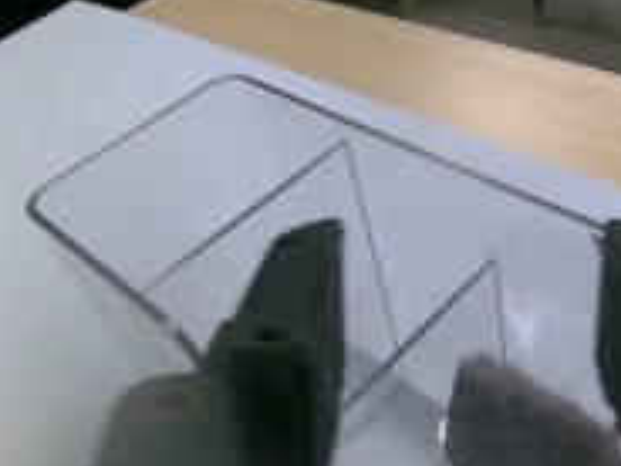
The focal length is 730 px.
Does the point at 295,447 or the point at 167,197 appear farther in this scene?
the point at 167,197

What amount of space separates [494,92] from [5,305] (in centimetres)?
24.6

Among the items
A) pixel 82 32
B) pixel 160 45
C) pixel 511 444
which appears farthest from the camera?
pixel 82 32

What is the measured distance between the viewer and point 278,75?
386 mm

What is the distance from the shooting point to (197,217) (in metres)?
0.192

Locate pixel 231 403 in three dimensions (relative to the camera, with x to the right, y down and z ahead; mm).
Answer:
(-7, 16, 72)

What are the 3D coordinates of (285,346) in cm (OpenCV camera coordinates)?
(-0.2, 1.1, 7.4)

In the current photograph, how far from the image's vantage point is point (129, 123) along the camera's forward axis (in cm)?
38.4

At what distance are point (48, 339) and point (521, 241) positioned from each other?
20.2 centimetres

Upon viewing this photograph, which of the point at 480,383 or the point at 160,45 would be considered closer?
the point at 480,383

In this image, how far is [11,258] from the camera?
1.065 feet

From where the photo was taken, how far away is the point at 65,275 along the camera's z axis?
308mm

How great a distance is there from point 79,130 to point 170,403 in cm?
34.4

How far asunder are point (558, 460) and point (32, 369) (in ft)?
0.807

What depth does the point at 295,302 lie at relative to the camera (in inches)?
3.26

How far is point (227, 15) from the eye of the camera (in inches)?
20.02

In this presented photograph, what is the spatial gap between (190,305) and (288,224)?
0.027 m

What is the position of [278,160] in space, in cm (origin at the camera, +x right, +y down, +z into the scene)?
(-0.8, -1.9, 19.3)

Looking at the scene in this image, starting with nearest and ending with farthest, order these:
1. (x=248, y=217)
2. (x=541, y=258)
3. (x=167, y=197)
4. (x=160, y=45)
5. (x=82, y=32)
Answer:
(x=541, y=258)
(x=248, y=217)
(x=167, y=197)
(x=160, y=45)
(x=82, y=32)

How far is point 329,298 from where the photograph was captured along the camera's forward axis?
8.9 cm

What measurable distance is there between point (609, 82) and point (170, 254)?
26.3cm

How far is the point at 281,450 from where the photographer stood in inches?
3.04

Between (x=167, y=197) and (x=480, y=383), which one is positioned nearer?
(x=480, y=383)
